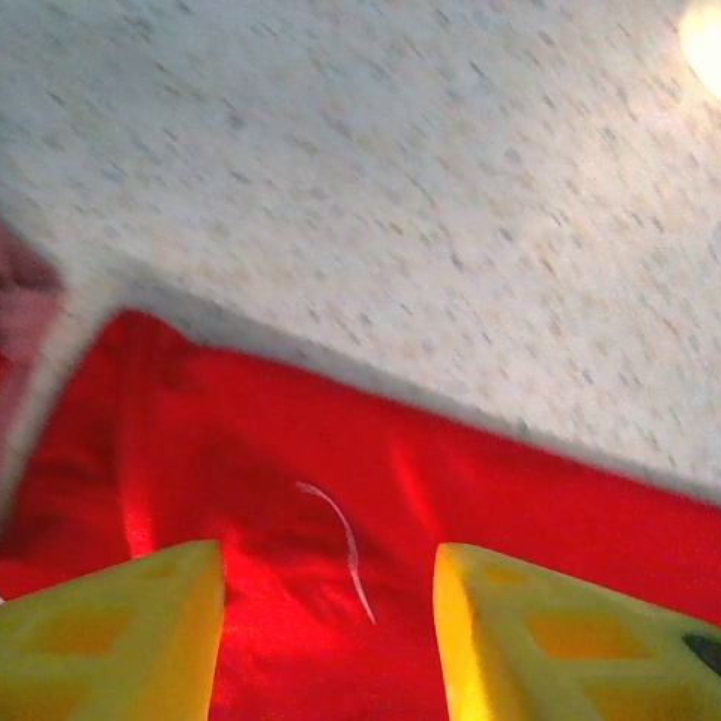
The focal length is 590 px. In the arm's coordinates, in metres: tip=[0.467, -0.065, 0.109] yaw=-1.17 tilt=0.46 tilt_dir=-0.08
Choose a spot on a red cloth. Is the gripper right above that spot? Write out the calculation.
Red cloth: pixel (177, 442)
Where the gripper would land: (266, 457)
Offset right in the picture ≈ -0.025 m
Offset up in the picture ≈ 0.007 m
Picture right, in the arm's axes = (cos(yaw), sin(yaw)) = (cos(-1.17), sin(-1.17)) = (0.390, -0.921)
Picture up, in the arm's axes = (-sin(yaw), cos(yaw)) = (0.921, 0.390)
Move = offset right × picture right + offset up × picture up = -0.025 × (0.390, -0.921) + 0.007 × (0.921, 0.390) = (-0.003, 0.026) m
New position = tip + move = (0.467, -0.065) + (-0.003, 0.026) = (0.464, -0.039) m
Distance to move = √((-0.003)² + 0.026²) = 0.026 m
Lined up (within 0.02 m)? 0.026 ≥ 0.02, so no
